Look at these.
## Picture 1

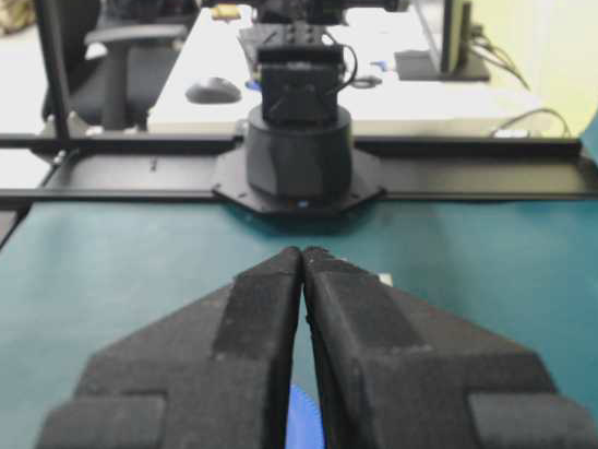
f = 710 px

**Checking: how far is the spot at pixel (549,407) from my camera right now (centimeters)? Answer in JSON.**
{"estimate_cm": 8.0}

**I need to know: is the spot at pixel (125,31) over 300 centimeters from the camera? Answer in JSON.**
{"estimate": false}

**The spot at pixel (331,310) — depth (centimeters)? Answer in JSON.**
{"estimate_cm": 11.7}

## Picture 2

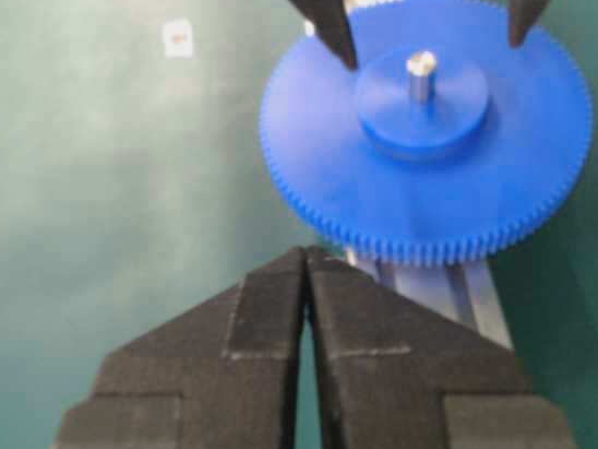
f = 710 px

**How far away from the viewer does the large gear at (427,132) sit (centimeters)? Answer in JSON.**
{"estimate_cm": 30.0}

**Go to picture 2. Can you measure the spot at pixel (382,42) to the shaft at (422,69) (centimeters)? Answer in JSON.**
{"estimate_cm": 6.4}

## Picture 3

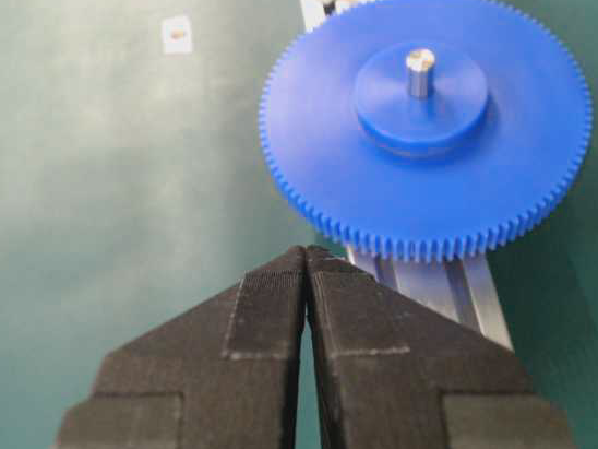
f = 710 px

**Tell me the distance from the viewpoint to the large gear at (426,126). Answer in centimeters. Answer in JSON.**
{"estimate_cm": 29.5}

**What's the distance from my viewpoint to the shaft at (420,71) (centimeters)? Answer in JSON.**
{"estimate_cm": 28.8}

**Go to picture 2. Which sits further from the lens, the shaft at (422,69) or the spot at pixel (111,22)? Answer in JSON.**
{"estimate": "spot at pixel (111,22)"}

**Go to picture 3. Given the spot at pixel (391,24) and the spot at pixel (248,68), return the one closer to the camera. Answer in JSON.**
{"estimate": "spot at pixel (391,24)"}

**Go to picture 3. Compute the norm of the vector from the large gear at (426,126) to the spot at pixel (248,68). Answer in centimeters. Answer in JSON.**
{"estimate_cm": 15.1}

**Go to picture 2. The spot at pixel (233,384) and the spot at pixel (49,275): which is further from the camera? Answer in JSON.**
{"estimate": "spot at pixel (49,275)"}

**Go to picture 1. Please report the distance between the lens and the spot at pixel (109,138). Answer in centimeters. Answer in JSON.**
{"estimate_cm": 89.5}

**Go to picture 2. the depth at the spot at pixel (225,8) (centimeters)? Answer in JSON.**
{"estimate_cm": 44.2}

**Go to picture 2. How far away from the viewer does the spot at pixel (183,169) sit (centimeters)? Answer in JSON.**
{"estimate_cm": 38.3}

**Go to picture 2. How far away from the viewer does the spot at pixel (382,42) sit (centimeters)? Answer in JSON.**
{"estimate_cm": 34.7}

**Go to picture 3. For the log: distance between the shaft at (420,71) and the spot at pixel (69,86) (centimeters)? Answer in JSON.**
{"estimate_cm": 23.2}

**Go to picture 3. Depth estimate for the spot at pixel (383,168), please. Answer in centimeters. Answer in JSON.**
{"estimate_cm": 30.1}

